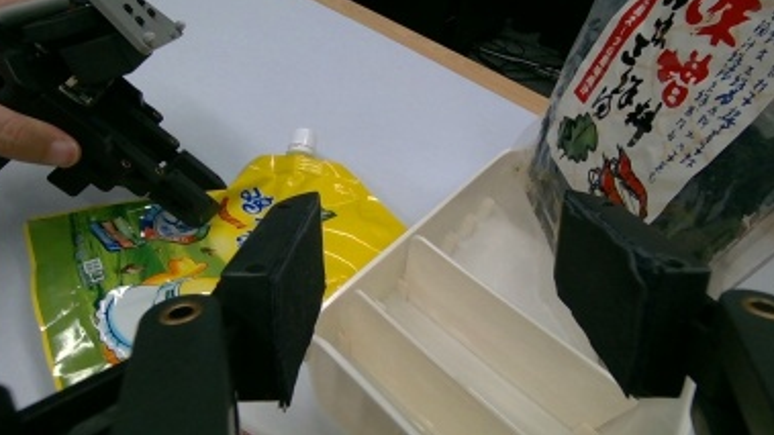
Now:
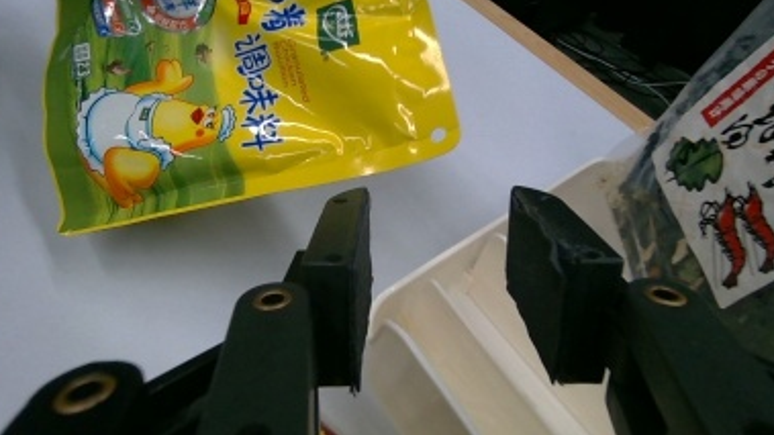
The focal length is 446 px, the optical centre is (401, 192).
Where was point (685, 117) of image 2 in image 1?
[564, 98]
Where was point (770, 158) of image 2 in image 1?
[628, 120]
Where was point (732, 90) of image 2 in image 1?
[592, 68]
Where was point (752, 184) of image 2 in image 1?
[620, 146]
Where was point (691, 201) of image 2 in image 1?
[580, 171]
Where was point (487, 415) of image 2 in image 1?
[435, 408]
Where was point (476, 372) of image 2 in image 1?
[416, 369]
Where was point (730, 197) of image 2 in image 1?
[606, 161]
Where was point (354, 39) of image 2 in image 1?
moved
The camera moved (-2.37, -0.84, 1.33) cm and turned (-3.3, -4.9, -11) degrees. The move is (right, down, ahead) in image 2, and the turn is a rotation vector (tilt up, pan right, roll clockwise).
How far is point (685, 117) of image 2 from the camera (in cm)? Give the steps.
In image 1: (564, 98)
Lens distortion: small
Without the rotation = (564, 98) rotated by (3.3, 4.9, 11) degrees = (629, 105)
Parallax in x = 629 - 685 = -56 px
Pixels from centre = 629 - 401 = 228 px
Depth = (focal length × move right - pixels from centre × move ahead) / parallax = (446 × (-2.37) - 228 × 1.33) / (-56) = (-1057.02 - 303.24) / (-56) = -1360.26 / (-56) = 24.3 cm
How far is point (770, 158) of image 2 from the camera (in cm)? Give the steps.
In image 1: (628, 120)
Lens distortion: small
Without the rotation = (628, 120) rotated by (3.3, 4.9, 11) degrees = (693, 141)
Parallax in x = 693 - 770 = -77 px
Pixels from centre = 693 - 401 = 292 px
Depth = (focal length × move right - pixels from centre × move ahead) / parallax = (446 × (-2.37) - 292 × 1.33) / (-77) = (-1057.02 - 388.36) / (-77) = -1445.38 / (-77) = 18.8 cm
